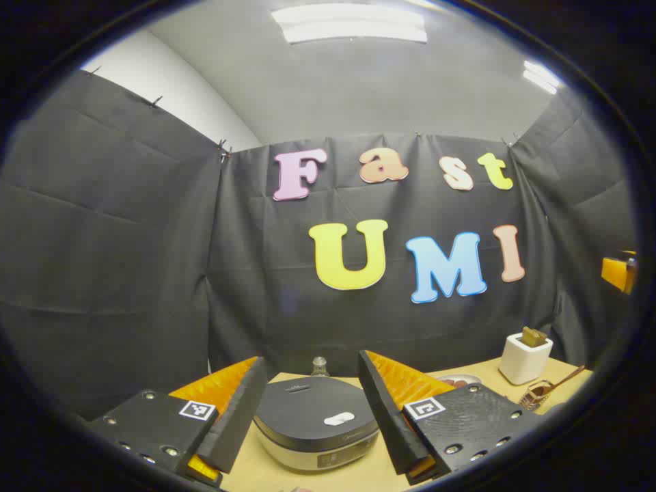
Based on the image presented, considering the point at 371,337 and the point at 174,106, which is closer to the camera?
the point at 371,337

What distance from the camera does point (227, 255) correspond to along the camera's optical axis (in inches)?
39.50

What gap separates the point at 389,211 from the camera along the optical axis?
3.223 feet

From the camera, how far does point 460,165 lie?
3.286ft

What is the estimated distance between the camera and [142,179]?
2.139 ft

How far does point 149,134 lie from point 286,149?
0.813m

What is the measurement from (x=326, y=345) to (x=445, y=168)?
3.873ft

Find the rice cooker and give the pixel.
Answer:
(316,421)

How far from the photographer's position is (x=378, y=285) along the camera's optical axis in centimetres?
89.7

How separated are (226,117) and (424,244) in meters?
2.735

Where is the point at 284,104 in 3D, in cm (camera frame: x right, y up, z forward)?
(-52.1, 210.3, 225.1)

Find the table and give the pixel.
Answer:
(257, 471)

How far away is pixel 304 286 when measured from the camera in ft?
3.064

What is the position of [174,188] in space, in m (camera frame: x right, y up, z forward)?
(-0.750, 0.330, 0.847)

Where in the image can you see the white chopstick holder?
(525, 358)

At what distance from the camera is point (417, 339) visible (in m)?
0.805

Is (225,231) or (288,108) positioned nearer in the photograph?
(225,231)

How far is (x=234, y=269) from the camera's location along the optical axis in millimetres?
980

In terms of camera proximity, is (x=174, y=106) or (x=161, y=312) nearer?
(x=161, y=312)

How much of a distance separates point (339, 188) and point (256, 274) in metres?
0.624
